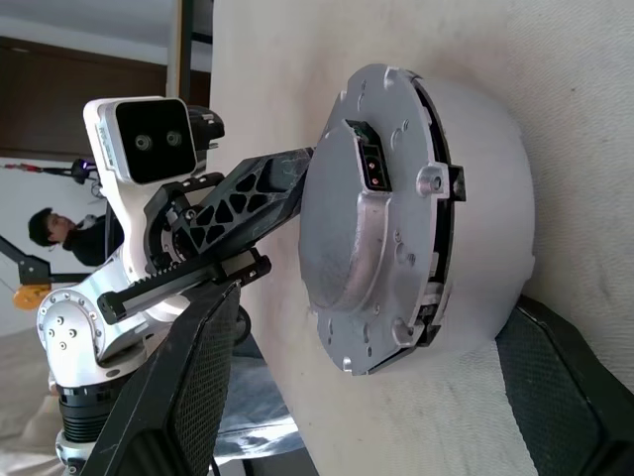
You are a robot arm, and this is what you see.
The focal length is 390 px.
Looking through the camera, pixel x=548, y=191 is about 0.095 m away.
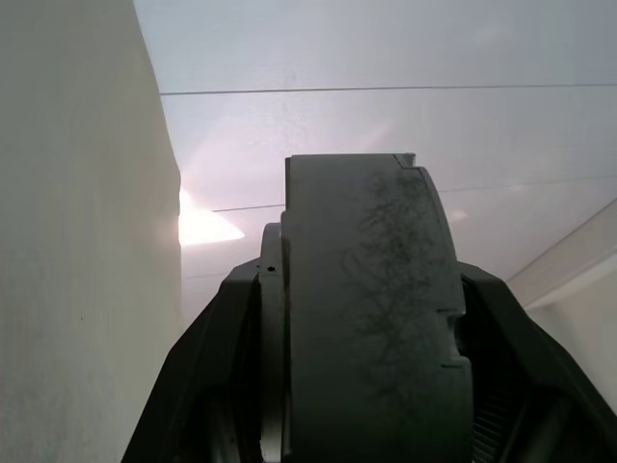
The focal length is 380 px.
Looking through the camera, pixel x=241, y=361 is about 0.068 m away.
